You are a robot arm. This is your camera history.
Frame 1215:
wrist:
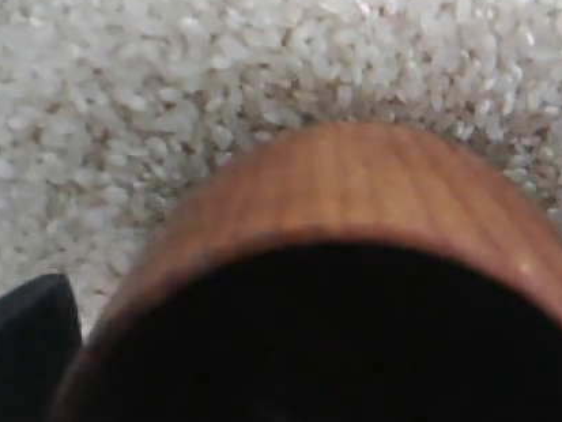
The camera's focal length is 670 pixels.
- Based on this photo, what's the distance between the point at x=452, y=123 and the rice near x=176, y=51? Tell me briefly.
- Approximately 0.053 metres.
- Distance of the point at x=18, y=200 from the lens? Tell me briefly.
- Around 0.135 metres.
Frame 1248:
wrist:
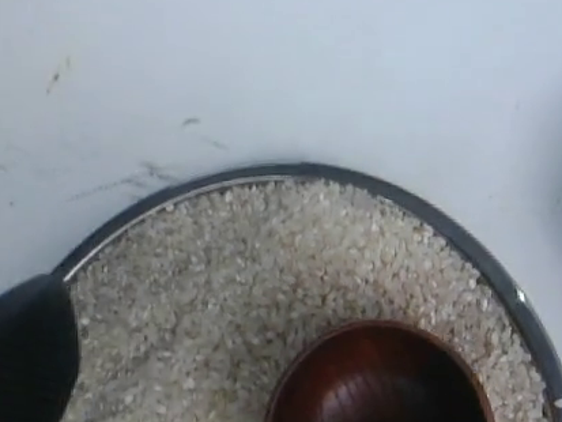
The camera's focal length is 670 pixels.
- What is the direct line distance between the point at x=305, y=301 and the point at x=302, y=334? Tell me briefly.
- roughly 0.013 metres
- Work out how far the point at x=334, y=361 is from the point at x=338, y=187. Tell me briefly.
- Somewhere around 0.074 metres.
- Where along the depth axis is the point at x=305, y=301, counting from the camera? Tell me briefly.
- Estimated at 0.268 metres.
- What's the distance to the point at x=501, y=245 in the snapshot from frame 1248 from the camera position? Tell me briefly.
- Looks like 0.290 metres.
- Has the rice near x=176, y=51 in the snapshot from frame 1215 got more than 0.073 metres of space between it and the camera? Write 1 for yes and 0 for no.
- 1
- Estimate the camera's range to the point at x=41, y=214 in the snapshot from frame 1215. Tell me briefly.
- About 0.136 metres.
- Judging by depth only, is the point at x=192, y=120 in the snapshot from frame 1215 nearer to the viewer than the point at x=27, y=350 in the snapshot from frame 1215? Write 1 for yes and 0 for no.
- 0
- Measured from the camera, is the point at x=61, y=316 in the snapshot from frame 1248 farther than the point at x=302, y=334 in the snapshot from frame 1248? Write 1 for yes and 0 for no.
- 0
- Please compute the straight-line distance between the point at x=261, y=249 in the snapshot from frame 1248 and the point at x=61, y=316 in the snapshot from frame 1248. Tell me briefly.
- About 0.174 metres, straight-line.
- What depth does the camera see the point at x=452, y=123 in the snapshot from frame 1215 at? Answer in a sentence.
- It's 0.120 metres away.
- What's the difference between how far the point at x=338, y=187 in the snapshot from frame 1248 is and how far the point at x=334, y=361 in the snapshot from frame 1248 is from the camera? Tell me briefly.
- 0.038 metres, approximately.
